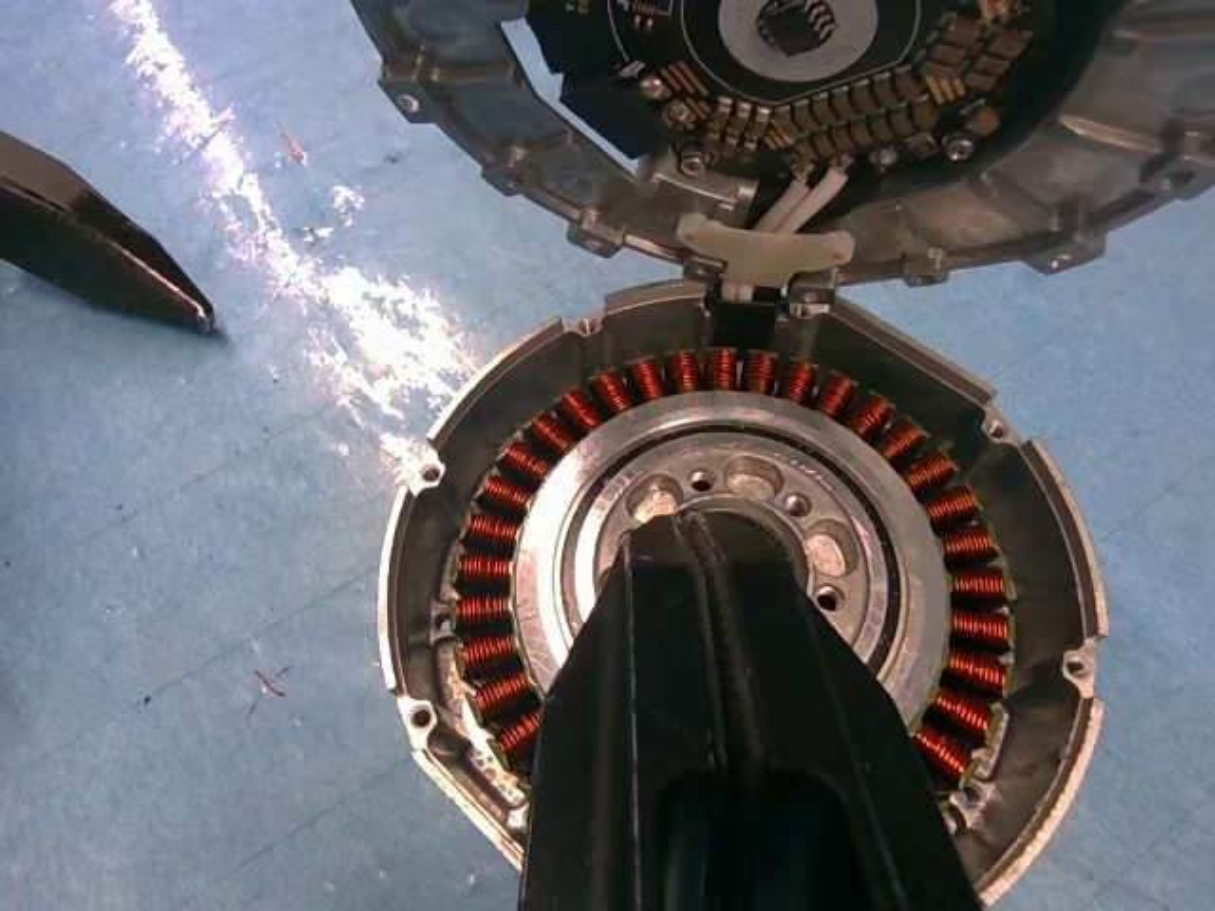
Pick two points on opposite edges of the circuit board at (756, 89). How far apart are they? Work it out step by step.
True span ≈ 5.3 cm
Edge pixels: (562, 89), (1031, 89)
Span in pixels = 1031 − 562 = 469 px
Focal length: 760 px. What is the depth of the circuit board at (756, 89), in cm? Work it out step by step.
Distance = focal length × true span ÷ span in pixels = 760 × 5.3 ÷ 469 = 8.6 cm
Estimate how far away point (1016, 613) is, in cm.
10.9
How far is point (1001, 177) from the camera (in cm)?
8.9
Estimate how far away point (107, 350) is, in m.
0.17
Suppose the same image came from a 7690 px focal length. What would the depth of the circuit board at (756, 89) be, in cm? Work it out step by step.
Distance = focal length × true span ÷ span in pixels = 7690 × 5.3 ÷ 469 = 86.9 cm
